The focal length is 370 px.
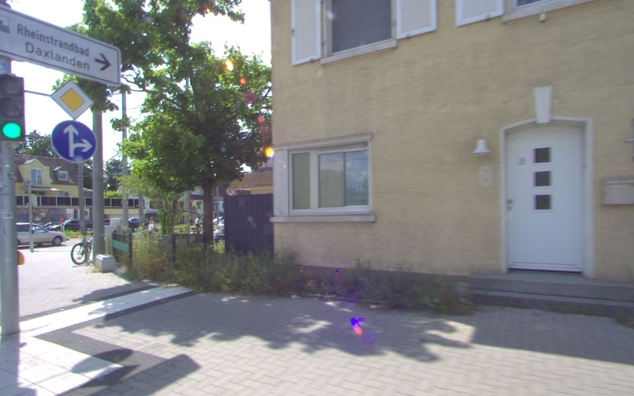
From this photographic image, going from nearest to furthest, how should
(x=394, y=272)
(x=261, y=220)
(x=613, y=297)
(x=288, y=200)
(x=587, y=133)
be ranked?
(x=613, y=297) → (x=587, y=133) → (x=394, y=272) → (x=288, y=200) → (x=261, y=220)

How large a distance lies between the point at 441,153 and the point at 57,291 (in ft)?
25.0

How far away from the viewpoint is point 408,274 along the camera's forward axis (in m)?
5.87

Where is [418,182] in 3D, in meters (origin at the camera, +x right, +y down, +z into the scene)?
(1.73, -0.25, 6.41)

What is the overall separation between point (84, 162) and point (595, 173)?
7345mm

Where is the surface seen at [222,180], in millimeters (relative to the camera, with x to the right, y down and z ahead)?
(-3018, -534, 11849)

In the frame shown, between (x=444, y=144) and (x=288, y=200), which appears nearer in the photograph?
(x=444, y=144)

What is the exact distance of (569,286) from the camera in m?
4.99

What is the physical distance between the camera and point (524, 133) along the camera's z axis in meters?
5.99

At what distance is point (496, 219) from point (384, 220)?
1784mm

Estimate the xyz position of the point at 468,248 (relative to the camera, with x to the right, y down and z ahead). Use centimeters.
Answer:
(243, 79, 602)

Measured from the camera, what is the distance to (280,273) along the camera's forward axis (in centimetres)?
669

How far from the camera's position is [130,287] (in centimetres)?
729

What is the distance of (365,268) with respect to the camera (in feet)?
20.9

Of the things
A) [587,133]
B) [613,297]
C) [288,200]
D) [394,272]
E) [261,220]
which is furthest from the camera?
[261,220]

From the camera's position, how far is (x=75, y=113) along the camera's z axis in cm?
536

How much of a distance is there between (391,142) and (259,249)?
136 inches

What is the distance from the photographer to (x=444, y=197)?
621cm

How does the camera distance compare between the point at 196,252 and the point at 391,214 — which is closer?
the point at 391,214

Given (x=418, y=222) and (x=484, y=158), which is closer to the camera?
(x=484, y=158)

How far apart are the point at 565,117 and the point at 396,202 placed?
270cm

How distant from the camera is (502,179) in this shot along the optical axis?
19.1 ft

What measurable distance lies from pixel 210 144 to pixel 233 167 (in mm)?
975
